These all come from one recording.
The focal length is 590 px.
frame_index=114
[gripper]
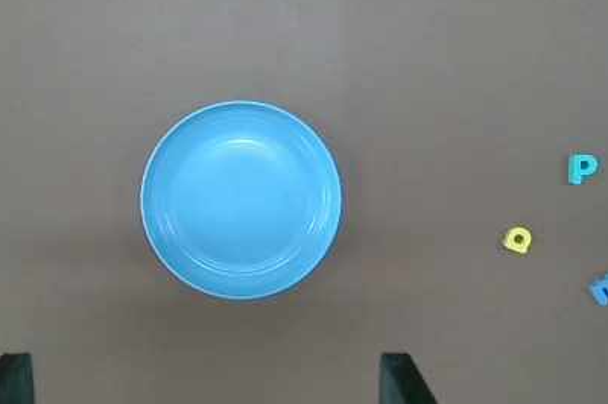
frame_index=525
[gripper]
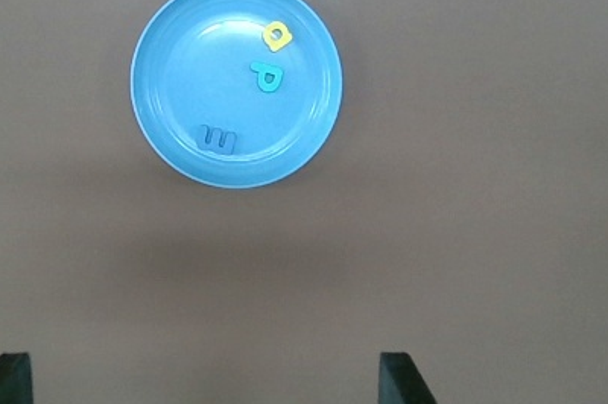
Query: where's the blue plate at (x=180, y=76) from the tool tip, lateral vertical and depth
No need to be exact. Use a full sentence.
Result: Measured from the fingertips in the gripper frame, the blue plate at (x=180, y=76) lies 2 inches left, 4 inches up and 16 inches forward.
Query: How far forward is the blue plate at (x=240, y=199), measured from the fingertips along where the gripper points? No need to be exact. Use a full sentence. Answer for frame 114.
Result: In the gripper's forward direction, the gap from the tips to the blue plate at (x=240, y=199) measures 17 inches.
